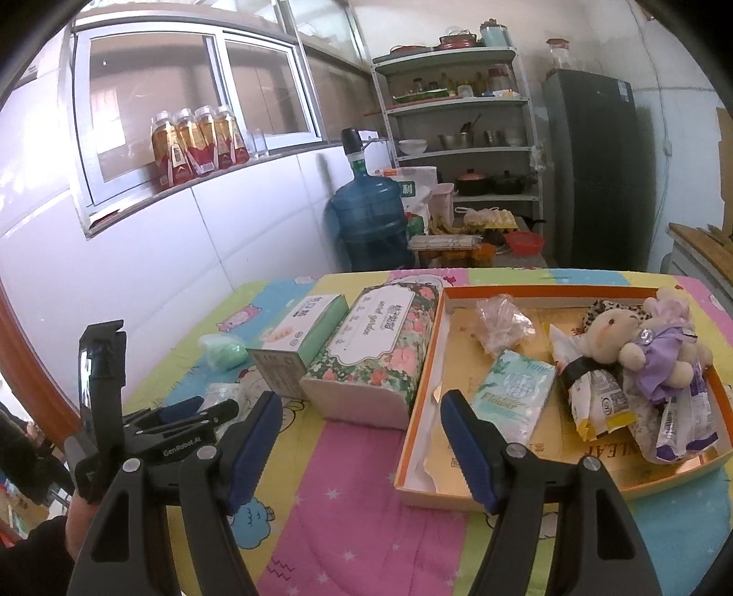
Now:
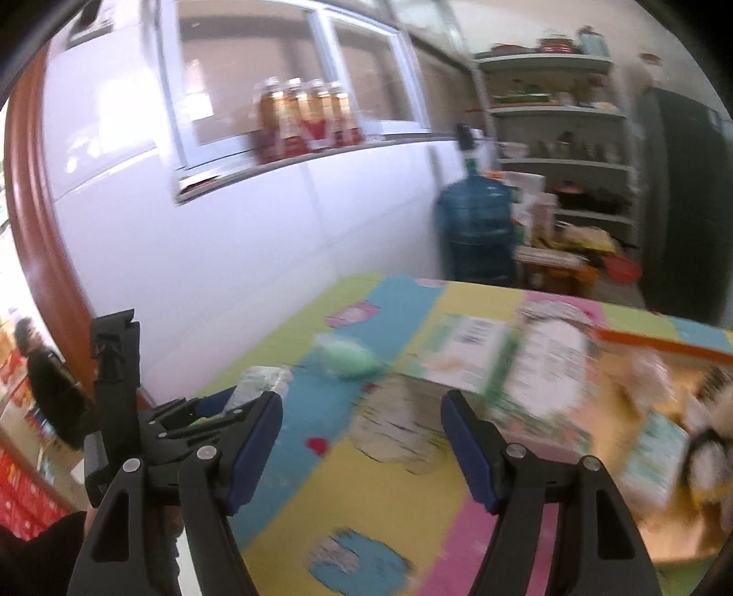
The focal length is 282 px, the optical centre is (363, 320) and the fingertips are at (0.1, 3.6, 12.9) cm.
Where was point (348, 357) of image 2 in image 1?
[226, 350]
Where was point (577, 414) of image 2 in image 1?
[389, 358]
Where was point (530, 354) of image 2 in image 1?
[354, 316]
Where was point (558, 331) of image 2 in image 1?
[386, 293]
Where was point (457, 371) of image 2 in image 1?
[287, 339]
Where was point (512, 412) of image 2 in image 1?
[329, 364]
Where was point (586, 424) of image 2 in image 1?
[399, 365]
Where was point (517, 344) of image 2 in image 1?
[349, 311]
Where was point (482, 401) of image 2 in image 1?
[301, 358]
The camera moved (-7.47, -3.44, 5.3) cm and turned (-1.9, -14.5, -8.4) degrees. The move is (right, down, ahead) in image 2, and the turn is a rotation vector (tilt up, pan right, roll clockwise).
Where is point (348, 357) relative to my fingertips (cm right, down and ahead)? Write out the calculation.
Match in image 1: (226, 350)
Lens distortion: too large to triangulate
Depth by eye ≈ 30.2 cm
Right of the camera = (x − centre x) × depth / focal length = (348 − 363) × 30.2 / 282 = -1.6 cm
Down from the camera = (y − centre y) × depth / focal length = (357 − 320) × 30.2 / 282 = 4.0 cm
Offset = (right, down, depth) − fingertips = (-1.6, 4.0, 30.2) − (0.1, 3.6, 12.9) = (-1.7, 0.4, 17.3) cm
Between the fingers? no
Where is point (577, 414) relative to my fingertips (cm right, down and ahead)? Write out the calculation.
Match in image 1: (389, 358)
Lens distortion: too large to triangulate
Depth by eye ≈ 13.6 cm
Right of the camera ≈ 13.8 cm
Down from the camera ≈ 6.1 cm
Offset = (right, down, depth) − fingertips = (13.8, 6.1, 13.6) − (0.1, 3.6, 12.9) = (13.7, 2.5, 0.7) cm
Between the fingers? no
